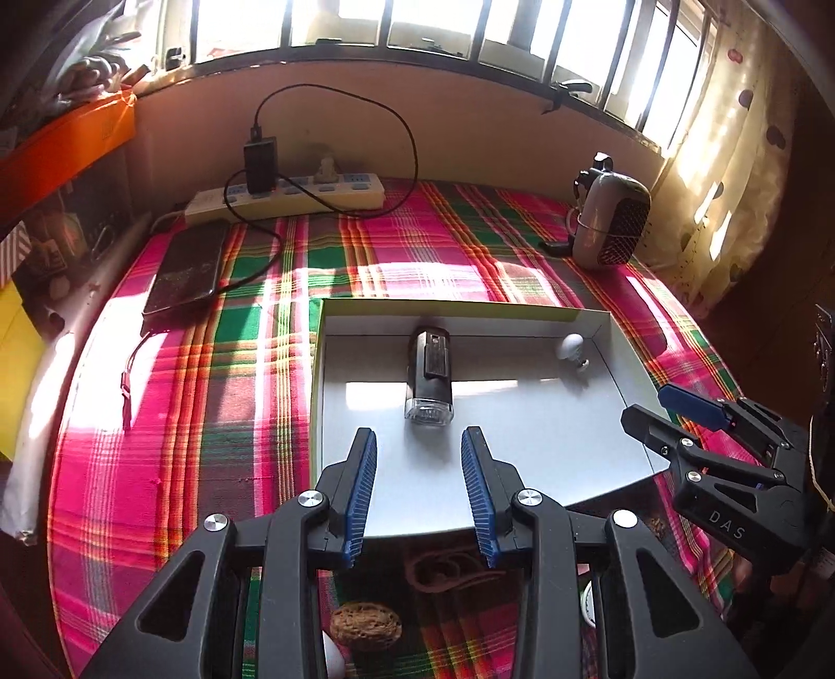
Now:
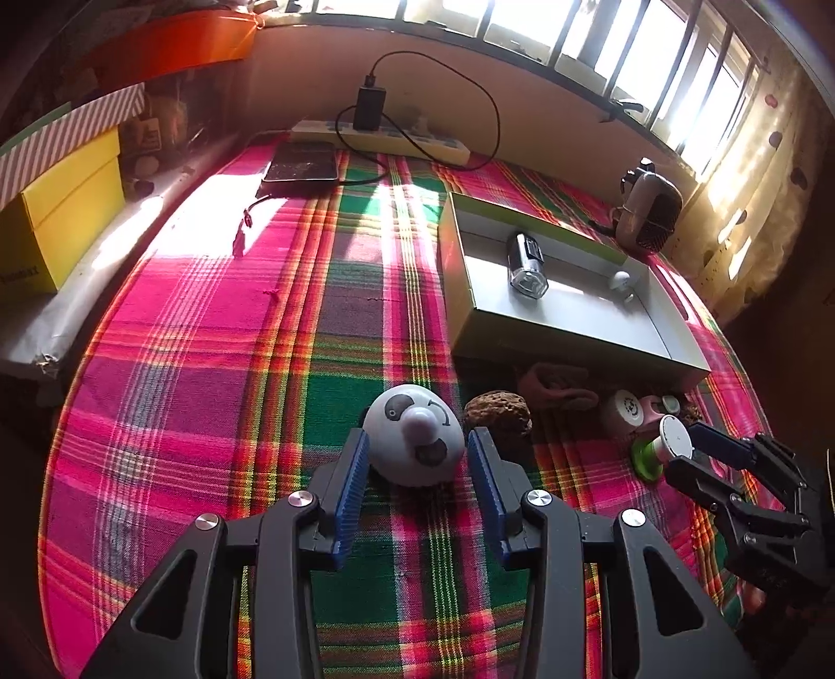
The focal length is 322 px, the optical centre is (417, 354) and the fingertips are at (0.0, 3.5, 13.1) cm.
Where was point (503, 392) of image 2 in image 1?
[359, 615]
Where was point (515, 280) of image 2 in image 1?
[410, 412]
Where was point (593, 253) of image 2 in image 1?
[532, 318]
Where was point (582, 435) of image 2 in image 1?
[488, 604]
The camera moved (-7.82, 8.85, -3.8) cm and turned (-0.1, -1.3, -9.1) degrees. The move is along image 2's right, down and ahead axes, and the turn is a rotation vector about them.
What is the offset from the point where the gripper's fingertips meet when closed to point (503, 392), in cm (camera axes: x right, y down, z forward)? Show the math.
Same point in image 1: (359, 615)
Lens distortion: too large to triangulate
Depth by eye ≈ 14.0 cm
Right of the camera ≈ 3.9 cm
Down from the camera ≈ 1.7 cm
Offset = (right, down, depth) - fingertips = (3.9, 1.7, 14.0) - (0.0, 3.5, 13.1) = (3.9, -1.8, 0.9) cm
Would the fingertips close on that exact spot? maybe
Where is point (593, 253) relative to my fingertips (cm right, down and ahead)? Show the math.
Same point in image 1: (532, 318)
Lens distortion: too large to triangulate
Depth by eye ≈ 27.9 cm
Right of the camera ≈ 17.8 cm
Down from the camera ≈ -10.3 cm
Offset = (right, down, depth) - fingertips = (17.8, -10.3, 27.9) - (0.0, 3.5, 13.1) = (17.8, -13.8, 14.8) cm
Would the fingertips close on that exact spot? no
